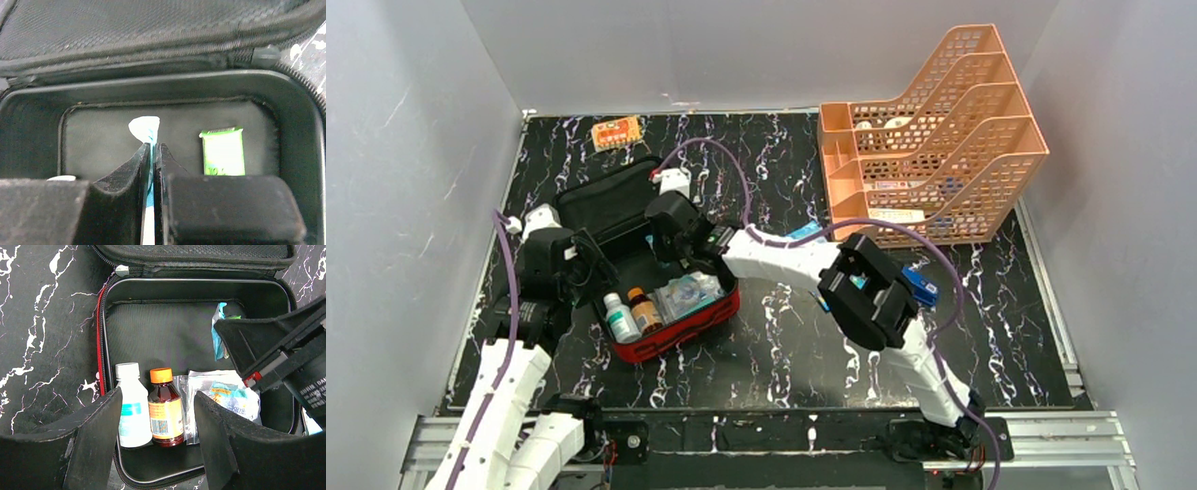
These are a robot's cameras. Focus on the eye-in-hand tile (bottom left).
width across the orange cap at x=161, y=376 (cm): 1.7
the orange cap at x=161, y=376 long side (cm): 2.8
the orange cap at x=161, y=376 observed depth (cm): 25.4
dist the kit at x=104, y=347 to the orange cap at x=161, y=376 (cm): 8.8
